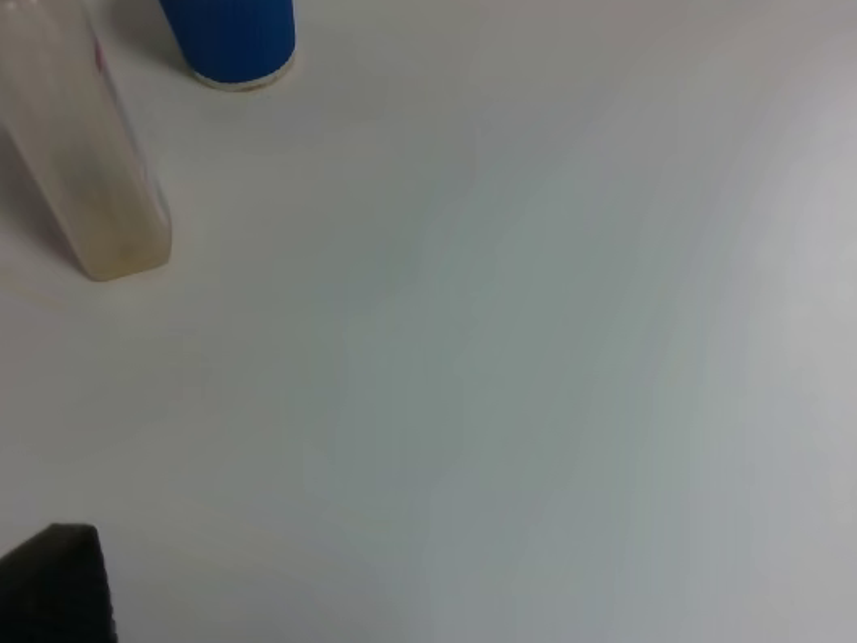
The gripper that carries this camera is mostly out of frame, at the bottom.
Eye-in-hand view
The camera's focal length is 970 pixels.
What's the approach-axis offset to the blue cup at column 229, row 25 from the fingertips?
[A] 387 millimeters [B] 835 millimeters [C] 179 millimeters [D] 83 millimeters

[A]

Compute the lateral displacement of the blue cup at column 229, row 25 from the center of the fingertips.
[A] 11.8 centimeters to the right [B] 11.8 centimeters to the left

[B]

